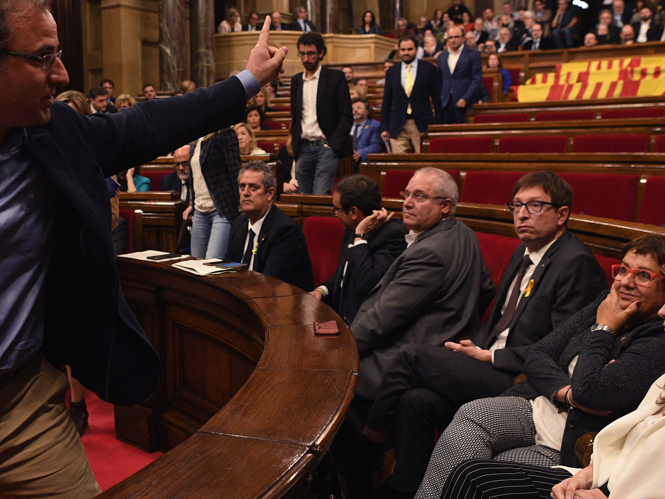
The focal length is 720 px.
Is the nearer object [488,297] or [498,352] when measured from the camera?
[498,352]

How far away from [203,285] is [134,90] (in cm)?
778

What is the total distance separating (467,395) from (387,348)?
0.39 meters

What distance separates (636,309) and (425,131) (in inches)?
148

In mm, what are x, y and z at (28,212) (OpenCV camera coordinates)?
(-504, -61, 1154)

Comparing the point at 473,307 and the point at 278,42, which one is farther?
the point at 278,42

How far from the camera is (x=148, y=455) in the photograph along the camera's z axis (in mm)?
2795

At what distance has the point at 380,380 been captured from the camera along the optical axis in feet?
7.85

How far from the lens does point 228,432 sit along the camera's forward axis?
1145 mm

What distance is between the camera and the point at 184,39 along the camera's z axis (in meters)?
9.62

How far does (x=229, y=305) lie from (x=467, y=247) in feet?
2.78

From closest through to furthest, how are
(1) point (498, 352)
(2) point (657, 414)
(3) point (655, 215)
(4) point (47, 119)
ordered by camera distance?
(4) point (47, 119) < (2) point (657, 414) < (1) point (498, 352) < (3) point (655, 215)

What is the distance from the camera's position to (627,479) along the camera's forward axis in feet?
4.84

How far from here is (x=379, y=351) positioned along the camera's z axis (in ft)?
8.07

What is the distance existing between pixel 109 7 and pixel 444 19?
585 centimetres

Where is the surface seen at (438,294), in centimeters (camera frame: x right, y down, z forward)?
(35, 15, 249)

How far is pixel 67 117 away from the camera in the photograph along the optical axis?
1.21 meters

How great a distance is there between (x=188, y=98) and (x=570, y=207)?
1.40 meters

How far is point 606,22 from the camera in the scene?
9.78 m

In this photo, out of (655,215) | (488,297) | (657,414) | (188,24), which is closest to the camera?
(657,414)

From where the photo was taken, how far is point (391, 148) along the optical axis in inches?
219

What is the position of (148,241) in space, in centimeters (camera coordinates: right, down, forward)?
(-101, -5, 389)
